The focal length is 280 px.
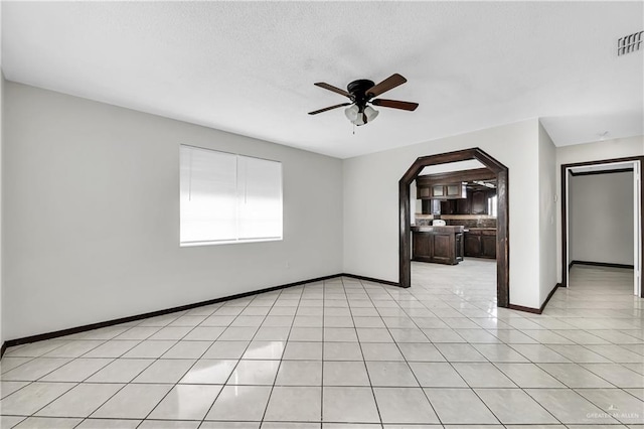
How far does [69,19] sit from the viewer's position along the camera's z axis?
1.91m

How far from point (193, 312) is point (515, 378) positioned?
3658 millimetres

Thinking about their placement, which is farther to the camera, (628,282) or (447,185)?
(447,185)

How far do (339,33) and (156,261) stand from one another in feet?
11.1

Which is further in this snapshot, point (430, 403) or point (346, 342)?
point (346, 342)

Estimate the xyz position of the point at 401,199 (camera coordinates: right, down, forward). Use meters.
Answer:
(1.51, -0.28, 5.19)

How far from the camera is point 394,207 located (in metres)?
5.26

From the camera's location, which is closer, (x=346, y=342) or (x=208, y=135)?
(x=346, y=342)

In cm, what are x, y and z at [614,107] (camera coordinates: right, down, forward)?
(360, -132, 339)

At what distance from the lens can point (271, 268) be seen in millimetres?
4895

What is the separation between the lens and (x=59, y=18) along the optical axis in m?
1.90

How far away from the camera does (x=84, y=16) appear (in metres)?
1.88

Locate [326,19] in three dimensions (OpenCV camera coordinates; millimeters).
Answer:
(31, -1325, 1872)

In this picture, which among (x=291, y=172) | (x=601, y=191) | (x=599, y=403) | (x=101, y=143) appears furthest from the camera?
(x=601, y=191)

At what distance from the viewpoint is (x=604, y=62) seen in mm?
2402

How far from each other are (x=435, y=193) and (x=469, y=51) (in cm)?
693

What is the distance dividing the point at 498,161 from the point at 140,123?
16.3 feet

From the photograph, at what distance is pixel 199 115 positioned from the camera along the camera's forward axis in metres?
3.64

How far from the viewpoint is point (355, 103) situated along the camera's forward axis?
8.96ft

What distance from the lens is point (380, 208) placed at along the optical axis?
5500 millimetres

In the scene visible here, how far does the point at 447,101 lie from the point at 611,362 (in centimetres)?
295

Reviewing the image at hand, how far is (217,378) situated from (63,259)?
2249 mm

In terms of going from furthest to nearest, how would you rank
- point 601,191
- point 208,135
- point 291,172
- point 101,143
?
point 601,191
point 291,172
point 208,135
point 101,143
